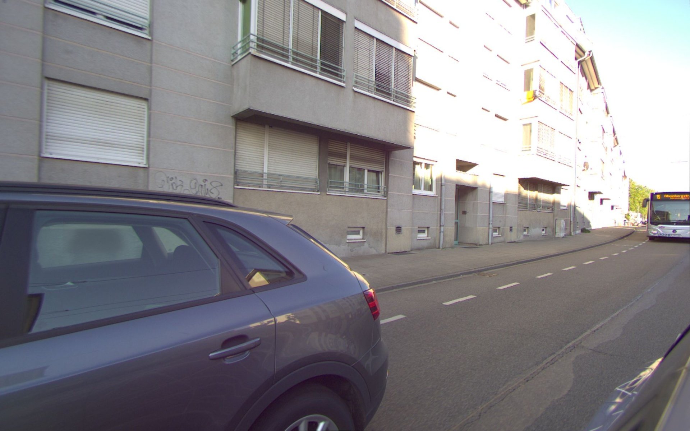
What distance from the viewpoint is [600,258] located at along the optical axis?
11.9 metres

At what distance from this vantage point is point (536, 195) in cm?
2017

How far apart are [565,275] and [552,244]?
8.66 m

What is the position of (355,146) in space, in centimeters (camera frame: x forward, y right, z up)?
(1098, 47, 193)

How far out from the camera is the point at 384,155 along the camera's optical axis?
38.8ft

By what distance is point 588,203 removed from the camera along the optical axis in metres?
29.6

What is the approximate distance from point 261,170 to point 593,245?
658 inches

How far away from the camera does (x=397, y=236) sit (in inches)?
476

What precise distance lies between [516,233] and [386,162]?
10.1m

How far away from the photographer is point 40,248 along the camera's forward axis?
1.41m

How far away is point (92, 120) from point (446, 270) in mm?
8116

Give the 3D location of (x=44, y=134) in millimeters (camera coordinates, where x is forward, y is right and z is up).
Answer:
(6098, -5068, 1257)

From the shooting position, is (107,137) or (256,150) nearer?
(107,137)

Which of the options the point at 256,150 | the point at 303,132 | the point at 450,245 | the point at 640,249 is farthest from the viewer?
the point at 640,249

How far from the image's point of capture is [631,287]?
23.6ft

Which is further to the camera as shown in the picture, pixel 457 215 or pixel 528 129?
pixel 528 129

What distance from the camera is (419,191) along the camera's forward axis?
43.1 ft

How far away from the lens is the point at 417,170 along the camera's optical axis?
13.5 m

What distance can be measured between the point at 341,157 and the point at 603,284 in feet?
22.9

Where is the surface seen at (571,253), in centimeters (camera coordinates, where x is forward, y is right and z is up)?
(1367, 886, -153)

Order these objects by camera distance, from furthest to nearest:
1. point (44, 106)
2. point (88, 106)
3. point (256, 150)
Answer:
point (256, 150) > point (88, 106) > point (44, 106)

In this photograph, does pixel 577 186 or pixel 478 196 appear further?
pixel 577 186

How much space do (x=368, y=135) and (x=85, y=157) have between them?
256 inches
